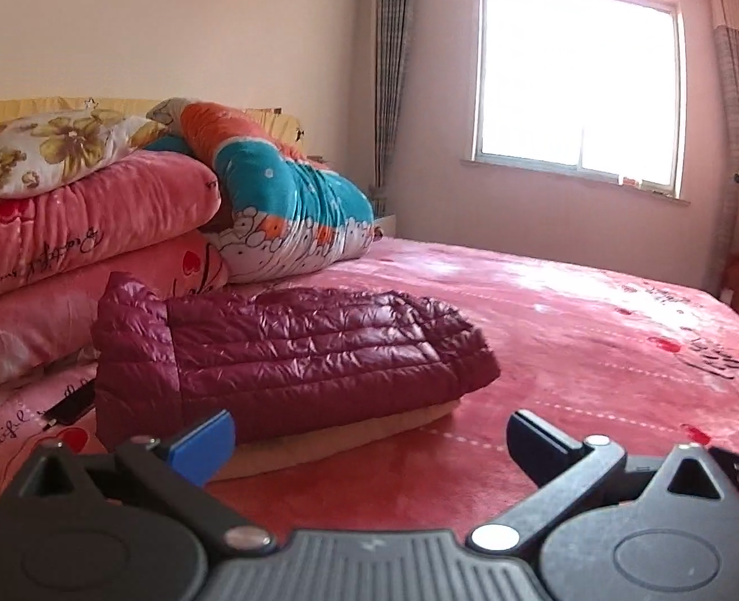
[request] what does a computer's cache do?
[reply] it keeps recently or often used data close by so it can be reached faster.
[request] ok so the point at (419, 140) and the floral pillow @ (46, 150), which one is further away from the camera in this shot
Answer in a sentence.
[reply] Of the point at (419, 140) and the floral pillow @ (46, 150), the more remote from the camera is the point at (419, 140).
[request] Give the depth of the folded maroon puffer jacket @ (295, 354) relative to the camera. [mm] Answer in a sentence.
[reply] The range from the camera to the folded maroon puffer jacket @ (295, 354) is 460 mm.
[request] Relative to the camera, is the point at (623, 204) farther off than the folded tan garment @ (351, 437)? Yes or no?
[reply] yes
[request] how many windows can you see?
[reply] just one
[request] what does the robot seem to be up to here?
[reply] it looks like it's folding or handling a puffer jacket on a bed.
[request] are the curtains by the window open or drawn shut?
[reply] open
